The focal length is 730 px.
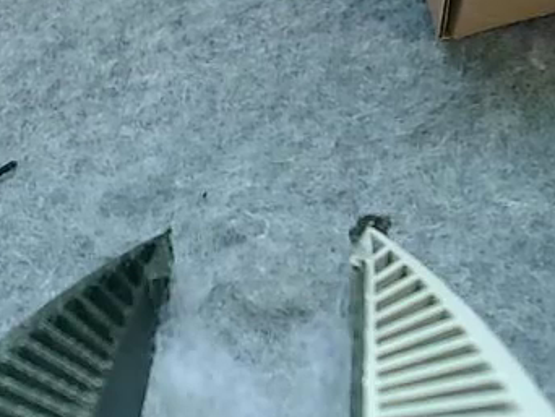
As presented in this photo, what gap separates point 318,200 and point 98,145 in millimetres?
72

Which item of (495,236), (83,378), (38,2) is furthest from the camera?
(38,2)

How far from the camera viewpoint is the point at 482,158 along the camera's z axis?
210mm

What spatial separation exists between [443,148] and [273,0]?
68 millimetres

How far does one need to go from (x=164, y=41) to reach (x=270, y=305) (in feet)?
0.29

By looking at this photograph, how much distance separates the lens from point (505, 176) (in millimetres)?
209

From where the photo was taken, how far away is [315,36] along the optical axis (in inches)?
8.68

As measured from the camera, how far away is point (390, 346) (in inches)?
4.14

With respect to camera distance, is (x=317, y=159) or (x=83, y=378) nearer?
(x=83, y=378)

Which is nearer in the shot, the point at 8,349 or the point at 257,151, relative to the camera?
the point at 8,349

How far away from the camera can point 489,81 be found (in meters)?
0.21

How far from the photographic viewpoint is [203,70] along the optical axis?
225 millimetres

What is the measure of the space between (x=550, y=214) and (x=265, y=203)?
77 mm

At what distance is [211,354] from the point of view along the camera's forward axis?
216mm

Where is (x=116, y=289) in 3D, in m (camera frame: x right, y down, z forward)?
(-0.026, 0.013, 0.119)

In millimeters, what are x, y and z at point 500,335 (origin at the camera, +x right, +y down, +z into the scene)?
(58, 33, 205)

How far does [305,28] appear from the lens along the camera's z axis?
22.1 cm

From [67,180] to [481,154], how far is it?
12.4cm

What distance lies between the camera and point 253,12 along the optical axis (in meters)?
0.22

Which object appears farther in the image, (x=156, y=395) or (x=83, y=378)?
(x=156, y=395)

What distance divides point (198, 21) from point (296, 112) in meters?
0.04

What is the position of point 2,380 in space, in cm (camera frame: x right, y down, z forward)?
(-3.5, 2.2, 9.4)

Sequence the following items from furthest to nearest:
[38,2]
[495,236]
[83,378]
[38,2] → [495,236] → [83,378]
